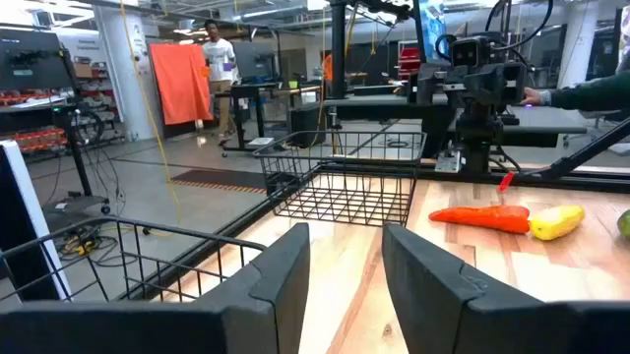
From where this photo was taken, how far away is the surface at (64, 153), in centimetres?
480.9
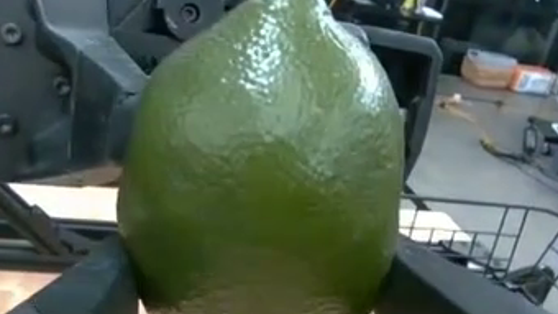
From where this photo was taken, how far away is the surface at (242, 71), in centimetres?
8.3
